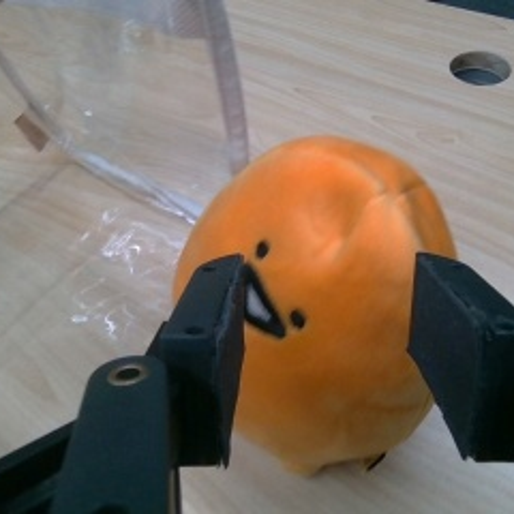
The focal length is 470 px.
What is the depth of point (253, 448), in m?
0.232
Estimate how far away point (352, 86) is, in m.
0.392
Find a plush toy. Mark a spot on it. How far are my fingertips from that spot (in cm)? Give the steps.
Where the fingertips would meet: at (325, 284), depth ~ 11.2 cm
Plush toy: at (328, 215), depth ~ 14.4 cm
Ahead = object depth - fingertip depth = 14.4 - 11.2 = 3.2 cm
Right of the fingertips ~ 0.4 cm
Down from the fingertips ~ -1.9 cm
Total distance = sqrt(ahead**2 + right**2 + down**2) = sqrt(3.2**2 + 0.4**2 + (-1.9)**2) = 3.7 cm
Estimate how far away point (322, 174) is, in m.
0.148
